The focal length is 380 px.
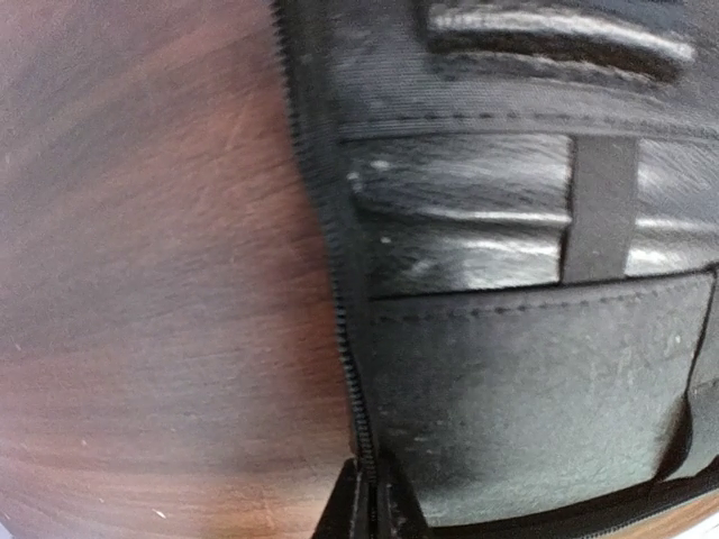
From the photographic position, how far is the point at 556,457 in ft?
0.32

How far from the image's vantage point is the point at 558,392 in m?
0.09

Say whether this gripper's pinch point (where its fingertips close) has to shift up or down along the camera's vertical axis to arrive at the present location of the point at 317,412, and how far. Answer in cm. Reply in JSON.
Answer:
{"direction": "up", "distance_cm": 1.9}

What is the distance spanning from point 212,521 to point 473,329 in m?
0.12

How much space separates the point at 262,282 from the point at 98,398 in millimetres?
74

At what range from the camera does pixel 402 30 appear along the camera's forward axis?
0.208ft

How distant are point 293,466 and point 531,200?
9.5 cm

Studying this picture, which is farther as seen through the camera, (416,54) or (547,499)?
(547,499)

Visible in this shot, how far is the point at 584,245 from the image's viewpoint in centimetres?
7.7

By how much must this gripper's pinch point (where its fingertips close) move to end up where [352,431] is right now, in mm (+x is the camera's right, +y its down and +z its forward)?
(-5, -13, 1)

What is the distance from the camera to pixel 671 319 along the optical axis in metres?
0.08

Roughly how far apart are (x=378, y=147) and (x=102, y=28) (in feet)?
0.25

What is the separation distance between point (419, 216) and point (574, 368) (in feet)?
0.19

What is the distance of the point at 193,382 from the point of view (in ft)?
0.30

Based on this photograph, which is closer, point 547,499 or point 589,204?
point 589,204

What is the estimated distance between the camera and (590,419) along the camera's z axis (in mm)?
92

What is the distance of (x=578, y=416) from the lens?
3.62 inches

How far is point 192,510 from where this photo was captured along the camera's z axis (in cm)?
11.1

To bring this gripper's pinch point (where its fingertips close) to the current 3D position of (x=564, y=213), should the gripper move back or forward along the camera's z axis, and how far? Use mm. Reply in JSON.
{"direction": "back", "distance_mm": 18}

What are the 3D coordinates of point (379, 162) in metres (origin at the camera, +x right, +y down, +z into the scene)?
(0.002, -0.024, 0.074)

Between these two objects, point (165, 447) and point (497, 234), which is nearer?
point (497, 234)

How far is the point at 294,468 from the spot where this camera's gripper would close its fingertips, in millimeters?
24

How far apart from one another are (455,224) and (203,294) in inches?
2.35

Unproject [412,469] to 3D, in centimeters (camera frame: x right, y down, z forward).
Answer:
(1.3, 5.4, 9.8)

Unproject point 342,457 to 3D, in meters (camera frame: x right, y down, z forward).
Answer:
(-0.008, 0.050, 0.099)
